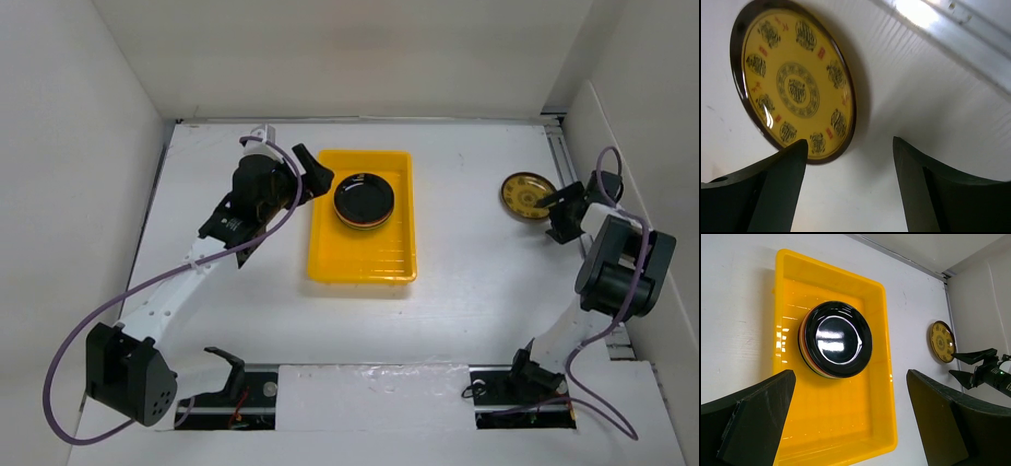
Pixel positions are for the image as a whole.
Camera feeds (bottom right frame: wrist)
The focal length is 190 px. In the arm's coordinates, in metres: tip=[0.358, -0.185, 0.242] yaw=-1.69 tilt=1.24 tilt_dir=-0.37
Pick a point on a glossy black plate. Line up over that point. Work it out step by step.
Glossy black plate: at (837, 338)
Going straight down, the gripper lands at: (778, 390)
Offset right in the image ~ 0.087 m
Offset up in the image ~ 0.099 m
Image right, in the arm's axes = (cos(yaw), sin(yaw)) = (cos(-1.69), sin(-1.69)) = (-0.119, -0.993)
Image up, in the arm's axes = (-sin(yaw), cos(yaw)) = (0.993, -0.119)
Move = offset right * image right + offset up * image up = 0.087 * (-0.119, -0.993) + 0.099 * (0.993, -0.119) = (0.088, -0.098) m
New position = tip + move = (0.358, -0.185) + (0.088, -0.098) = (0.446, -0.283) m
Distance to move = sqrt(0.088**2 + (-0.098)**2) = 0.132 m
Lined up before the move (within 0.02 m)? 0.132 >= 0.02, so no
